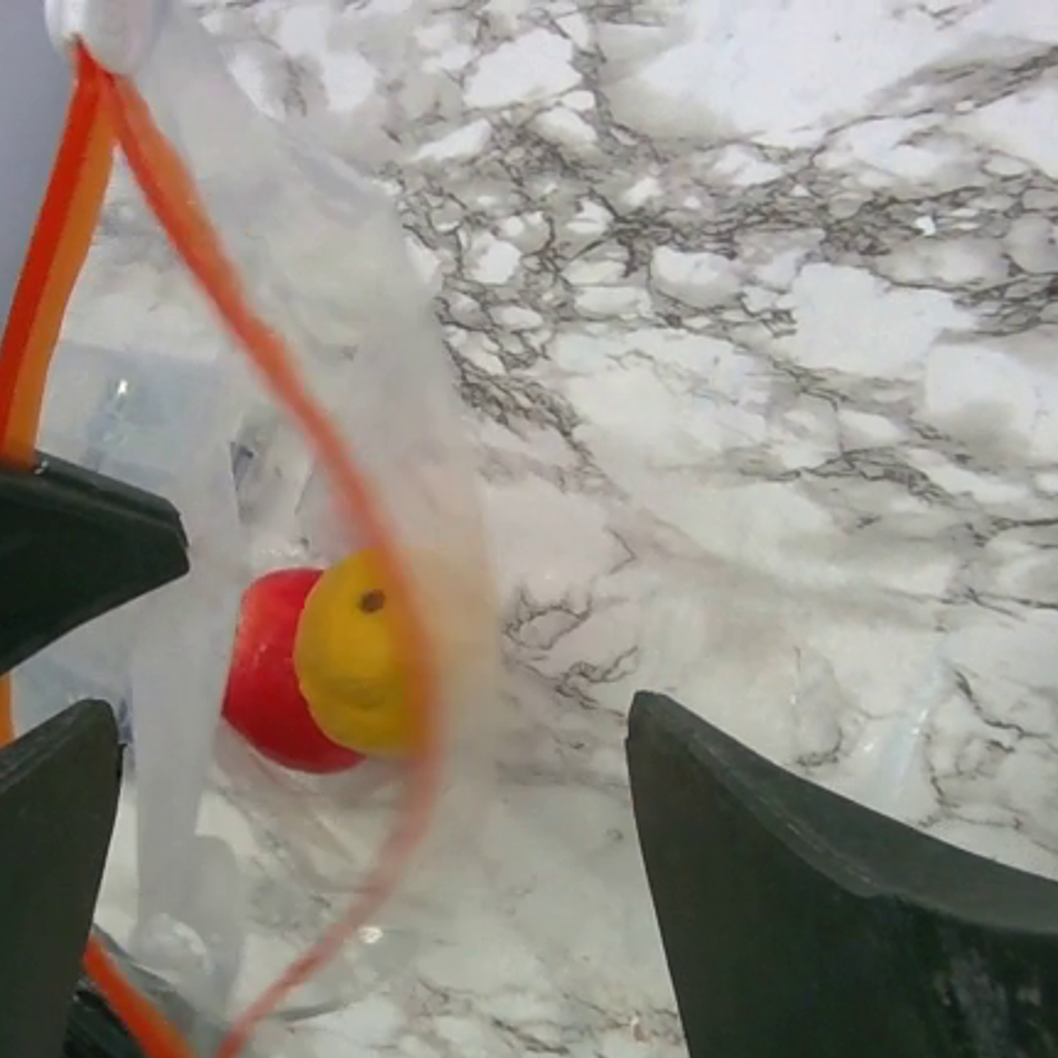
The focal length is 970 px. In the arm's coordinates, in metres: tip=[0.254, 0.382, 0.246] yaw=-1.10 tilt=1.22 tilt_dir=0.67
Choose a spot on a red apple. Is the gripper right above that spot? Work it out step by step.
Red apple: pixel (263, 705)
Where the gripper would land: (703, 813)
Gap right in the picture ≈ -0.147 m
Gap up in the picture ≈ 0.044 m
Picture right, in the arm's axes = (cos(yaw), sin(yaw)) = (cos(-1.10), sin(-1.10)) = (0.454, -0.891)
Picture up, in the arm's axes = (-sin(yaw), cos(yaw)) = (0.891, 0.454)
Move = gap right × picture right + gap up × picture up = -0.147 × (0.454, -0.891) + 0.044 × (0.891, 0.454) = (-0.028, 0.151) m
Goal = tip + move = (0.254, 0.382) + (-0.028, 0.151) = (0.226, 0.533) m
Distance to move = √((-0.028)² + 0.151²) = 0.154 m
Lined up (within 0.02 m)? 0.154 ≥ 0.02, so no
